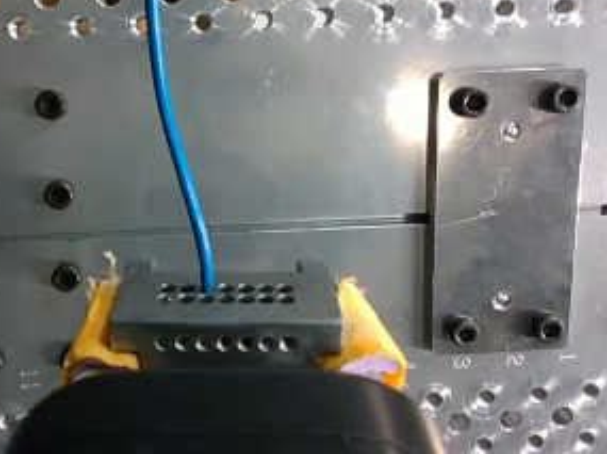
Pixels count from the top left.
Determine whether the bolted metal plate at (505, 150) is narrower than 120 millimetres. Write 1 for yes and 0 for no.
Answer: 1
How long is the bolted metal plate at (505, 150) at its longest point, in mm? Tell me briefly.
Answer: 99 millimetres.
